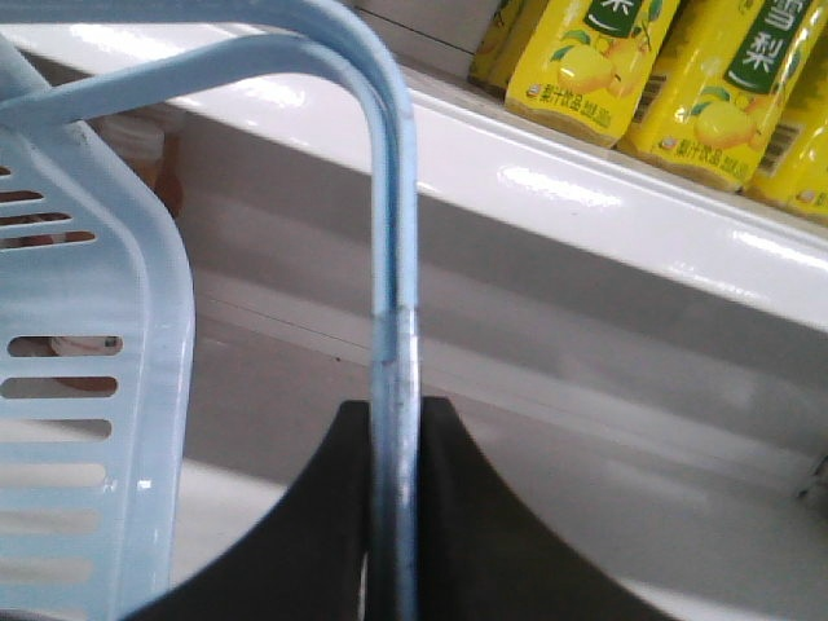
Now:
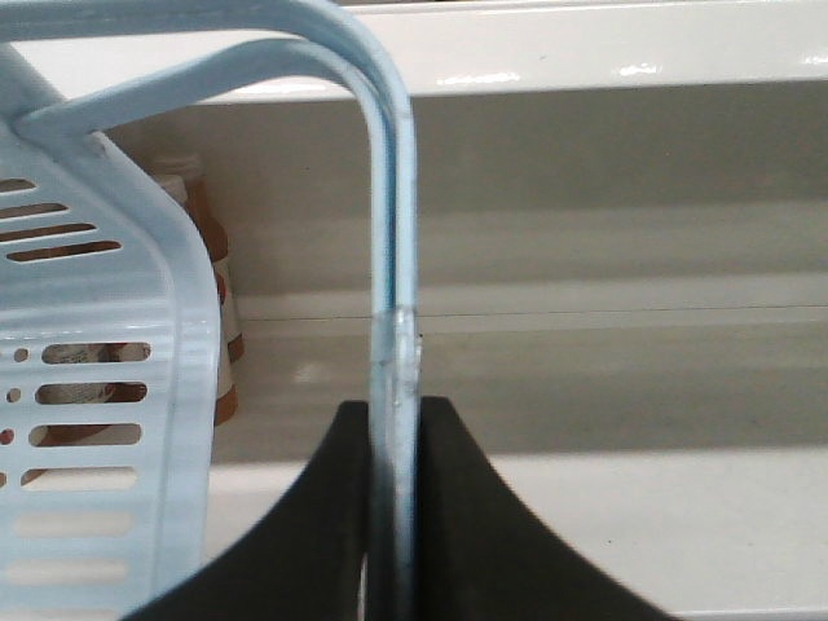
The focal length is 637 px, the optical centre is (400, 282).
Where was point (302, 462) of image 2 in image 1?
[185, 457]
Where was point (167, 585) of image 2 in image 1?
[35, 598]
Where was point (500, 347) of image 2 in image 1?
hidden
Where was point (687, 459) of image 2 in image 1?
hidden
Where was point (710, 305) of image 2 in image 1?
[607, 419]
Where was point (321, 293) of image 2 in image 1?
[258, 286]
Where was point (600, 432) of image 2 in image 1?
hidden
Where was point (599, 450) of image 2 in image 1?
hidden
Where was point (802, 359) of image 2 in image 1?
[668, 495]
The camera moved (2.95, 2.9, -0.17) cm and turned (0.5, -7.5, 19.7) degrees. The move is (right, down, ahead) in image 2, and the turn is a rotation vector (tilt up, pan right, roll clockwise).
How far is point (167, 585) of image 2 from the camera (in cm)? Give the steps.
Match in image 1: (35, 598)
Lens distortion: small
Without the rotation = (35, 598) rotated by (-0.5, 7.5, -19.7) degrees = (255, 675)
Disparity in y = 675 − 585 = 90 px
Pixels from centre = 675 − 282 = 393 px
Depth = (focal length × move down − pixels from centre × move ahead) / disparity = (637 × 2.9 − 393 × (-0.17)) / 90 = (1847.3 − (-66.81)) / 90 = 1914.11 / 90 = 21.3 cm
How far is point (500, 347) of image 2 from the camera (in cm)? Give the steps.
Match in image 1: hidden, so can't triangulate
Depth ≈ 60.2 cm
